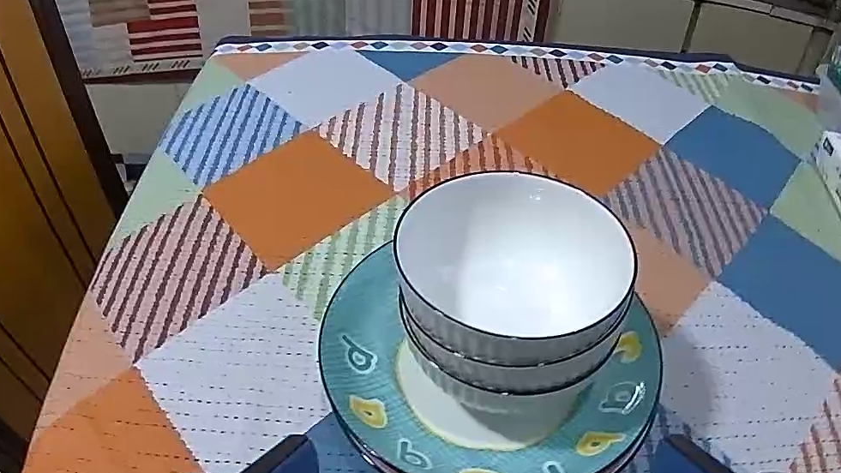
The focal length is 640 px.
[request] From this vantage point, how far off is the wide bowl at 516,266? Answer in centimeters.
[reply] 31.7
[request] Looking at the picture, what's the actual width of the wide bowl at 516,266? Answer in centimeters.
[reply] 11.5
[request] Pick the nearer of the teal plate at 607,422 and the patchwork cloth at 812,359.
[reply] teal plate
